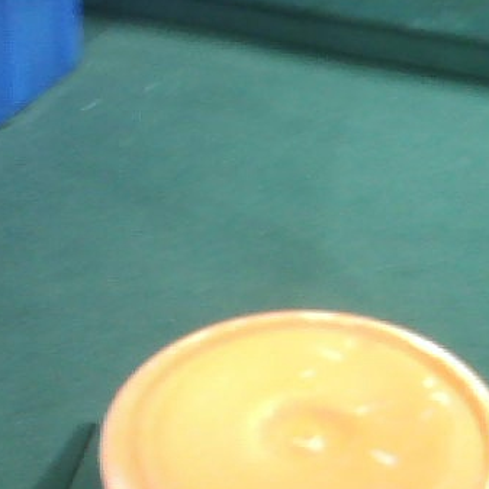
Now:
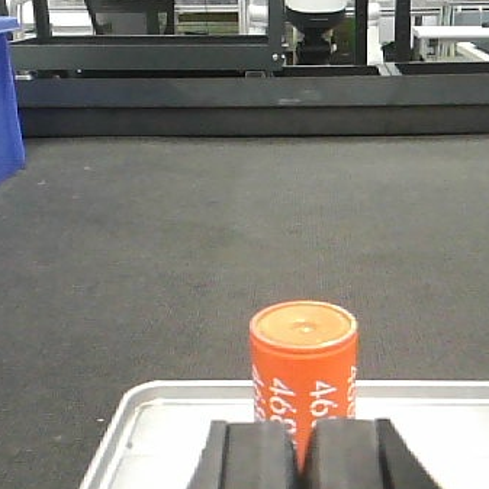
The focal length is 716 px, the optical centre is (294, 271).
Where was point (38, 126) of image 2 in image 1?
[104, 3]
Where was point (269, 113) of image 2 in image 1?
[394, 38]
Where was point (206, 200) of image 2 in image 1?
[295, 183]
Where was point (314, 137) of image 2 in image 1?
[446, 79]
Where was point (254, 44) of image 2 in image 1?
out of view
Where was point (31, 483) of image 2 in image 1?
out of view
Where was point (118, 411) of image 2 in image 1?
out of view
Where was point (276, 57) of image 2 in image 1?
out of view
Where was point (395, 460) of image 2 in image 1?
on the gripper
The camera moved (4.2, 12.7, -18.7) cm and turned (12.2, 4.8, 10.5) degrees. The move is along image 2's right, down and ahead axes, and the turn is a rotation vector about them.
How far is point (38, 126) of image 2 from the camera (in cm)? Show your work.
Same point in image 1: (104, 3)
Lens distortion: small
Corrected for the turn = (104, 3) rotated by (-12.2, -4.8, -10.5) degrees = (18, 203)
Parallax in y = 203 - 126 = 77 px
Pixels from centre = 203 - 271 = -68 px
Depth = (focal length · move down - pixels from centre · move ahead) / parallax = (716 · 12.7 - (-68) · (-18.7)) / 77 = (9093.2 - 1271.6) / 77 = 7821.6 / 77 = 101.6 cm
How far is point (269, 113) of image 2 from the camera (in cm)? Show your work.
Same point in image 1: (394, 38)
Lens distortion: small
Corrected for the turn = (394, 38) rotated by (-12.2, -4.8, -10.5) degrees = (302, 190)
Parallax in y = 190 - 113 = 77 px
Pixels from centre = 190 - 271 = -81 px
Depth = (focal length · move down - pixels from centre · move ahead) / parallax = (716 · 12.7 - (-81) · (-18.7)) / 77 = (9093.2 - 1514.7) / 77 = 7578.5 / 77 = 98.4 cm
